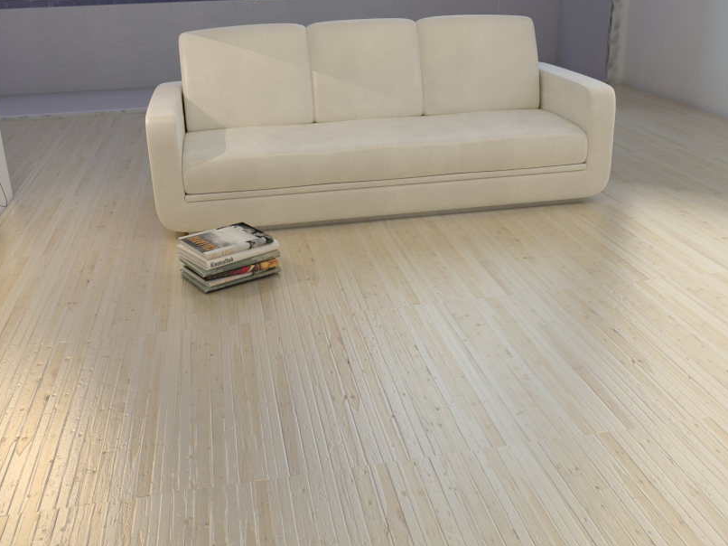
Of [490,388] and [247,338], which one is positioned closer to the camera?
[490,388]

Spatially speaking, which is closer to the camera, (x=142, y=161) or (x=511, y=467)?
(x=511, y=467)

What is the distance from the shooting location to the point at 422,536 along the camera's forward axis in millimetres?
1783

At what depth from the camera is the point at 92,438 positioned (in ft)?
7.13

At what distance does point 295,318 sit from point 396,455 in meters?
0.88

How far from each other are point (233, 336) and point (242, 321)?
0.12m

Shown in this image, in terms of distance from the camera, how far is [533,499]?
6.19 feet

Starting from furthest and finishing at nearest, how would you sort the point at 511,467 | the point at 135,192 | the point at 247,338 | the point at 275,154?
the point at 135,192 > the point at 275,154 > the point at 247,338 > the point at 511,467

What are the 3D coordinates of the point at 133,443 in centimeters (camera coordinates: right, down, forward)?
(-61, 45, 215)

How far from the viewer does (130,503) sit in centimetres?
192

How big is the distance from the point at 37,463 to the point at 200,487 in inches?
18.1

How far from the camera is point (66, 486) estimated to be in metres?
1.99

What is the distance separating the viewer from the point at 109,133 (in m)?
5.75

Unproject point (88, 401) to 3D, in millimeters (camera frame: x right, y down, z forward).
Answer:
(-804, 374, 2350)

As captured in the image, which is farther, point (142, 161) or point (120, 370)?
point (142, 161)

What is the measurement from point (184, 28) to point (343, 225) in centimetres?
437

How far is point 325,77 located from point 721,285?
6.98 ft

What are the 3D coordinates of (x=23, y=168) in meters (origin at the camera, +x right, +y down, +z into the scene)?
(-2.08, -0.64, 4.88)

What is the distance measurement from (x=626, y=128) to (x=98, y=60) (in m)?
4.69

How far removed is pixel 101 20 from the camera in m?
7.13

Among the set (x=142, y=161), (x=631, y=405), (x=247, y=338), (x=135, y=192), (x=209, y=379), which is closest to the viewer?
(x=631, y=405)

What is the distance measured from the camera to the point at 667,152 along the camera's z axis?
4.80m

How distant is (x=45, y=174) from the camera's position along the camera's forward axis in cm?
473
